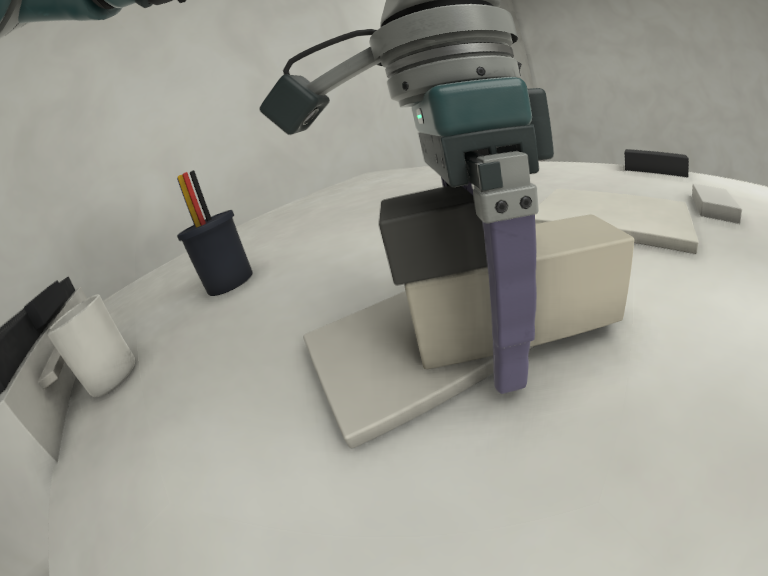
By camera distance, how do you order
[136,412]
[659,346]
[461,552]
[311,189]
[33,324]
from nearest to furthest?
[461,552], [659,346], [136,412], [33,324], [311,189]

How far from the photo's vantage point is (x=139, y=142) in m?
0.93

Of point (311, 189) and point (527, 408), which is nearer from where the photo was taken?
point (527, 408)

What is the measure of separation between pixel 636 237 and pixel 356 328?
0.31 meters

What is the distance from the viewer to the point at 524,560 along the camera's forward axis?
85 mm

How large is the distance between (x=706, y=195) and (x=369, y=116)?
1767 millimetres

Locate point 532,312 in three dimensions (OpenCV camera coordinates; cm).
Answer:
(6.4, 1.1, 12.6)

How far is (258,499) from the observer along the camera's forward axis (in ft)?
0.45

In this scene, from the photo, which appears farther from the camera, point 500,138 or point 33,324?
point 33,324

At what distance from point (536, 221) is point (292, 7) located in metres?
1.78

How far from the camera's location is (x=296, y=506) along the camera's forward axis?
0.432 ft

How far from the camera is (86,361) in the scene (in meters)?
0.23

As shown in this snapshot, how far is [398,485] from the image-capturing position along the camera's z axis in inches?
5.29

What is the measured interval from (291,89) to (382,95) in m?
1.95

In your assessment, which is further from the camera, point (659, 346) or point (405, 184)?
point (405, 184)

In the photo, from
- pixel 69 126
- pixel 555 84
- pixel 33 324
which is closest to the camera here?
pixel 33 324

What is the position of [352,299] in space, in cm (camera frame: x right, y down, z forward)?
(-3.1, 1.1, 31.5)

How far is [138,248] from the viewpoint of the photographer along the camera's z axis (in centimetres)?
102.5

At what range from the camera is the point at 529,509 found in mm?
105

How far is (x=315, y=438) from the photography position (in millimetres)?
172

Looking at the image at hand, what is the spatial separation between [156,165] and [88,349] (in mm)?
1142

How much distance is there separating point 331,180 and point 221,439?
1608 millimetres

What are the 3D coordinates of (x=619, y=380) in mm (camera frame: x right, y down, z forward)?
(139, 54, 146)
